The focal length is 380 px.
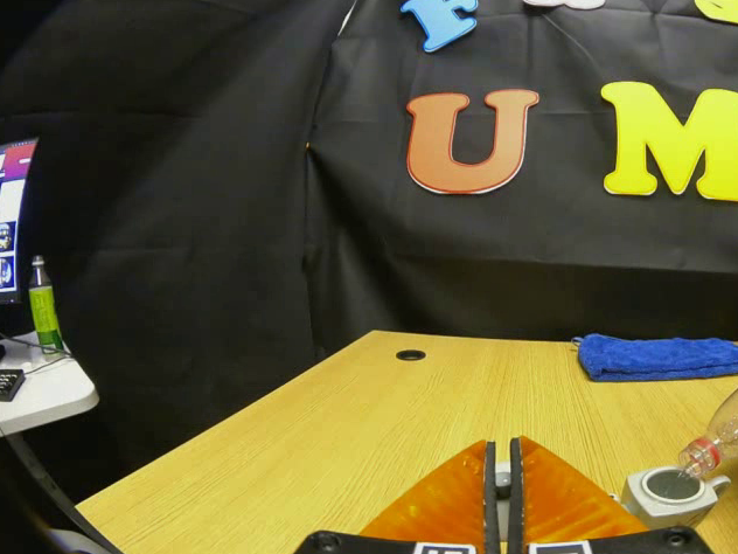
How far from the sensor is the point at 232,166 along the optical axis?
80.9 centimetres

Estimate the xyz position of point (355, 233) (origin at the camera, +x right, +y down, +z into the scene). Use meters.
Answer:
(-0.036, -0.119, 0.908)

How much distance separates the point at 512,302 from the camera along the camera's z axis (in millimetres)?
718

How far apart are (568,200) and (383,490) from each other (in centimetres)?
65.8

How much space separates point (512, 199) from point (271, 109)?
0.650 meters

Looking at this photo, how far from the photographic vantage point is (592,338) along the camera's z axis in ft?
1.857

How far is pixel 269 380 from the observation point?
0.879 metres

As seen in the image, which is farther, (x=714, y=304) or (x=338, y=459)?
(x=714, y=304)

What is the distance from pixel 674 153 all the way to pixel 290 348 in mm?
1006

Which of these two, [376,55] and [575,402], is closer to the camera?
[575,402]

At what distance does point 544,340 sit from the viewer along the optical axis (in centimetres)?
69.6

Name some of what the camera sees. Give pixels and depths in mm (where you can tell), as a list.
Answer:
- white square teapot (672, 492): 139 mm
- green bottle (42, 306)
- folded blue towel (668, 355): 443 mm
- wooden table (321, 434): 394 mm

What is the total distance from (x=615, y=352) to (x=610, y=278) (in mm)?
188

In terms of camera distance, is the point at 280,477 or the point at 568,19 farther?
the point at 568,19

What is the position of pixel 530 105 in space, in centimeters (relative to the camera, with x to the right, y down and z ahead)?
(32.2, -44.0, 69.1)

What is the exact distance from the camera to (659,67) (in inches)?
20.10

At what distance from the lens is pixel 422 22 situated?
0.837 m

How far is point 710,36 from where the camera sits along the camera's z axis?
0.417 meters
